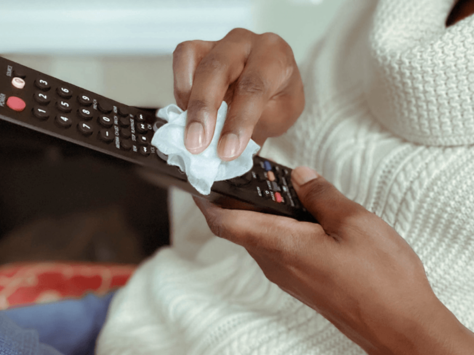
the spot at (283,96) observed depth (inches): 15.8
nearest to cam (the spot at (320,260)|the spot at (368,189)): spot at (320,260)
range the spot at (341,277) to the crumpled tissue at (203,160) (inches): 3.8
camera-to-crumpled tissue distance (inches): 12.2
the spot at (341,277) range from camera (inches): 12.3
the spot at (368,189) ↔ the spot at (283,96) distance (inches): 3.3
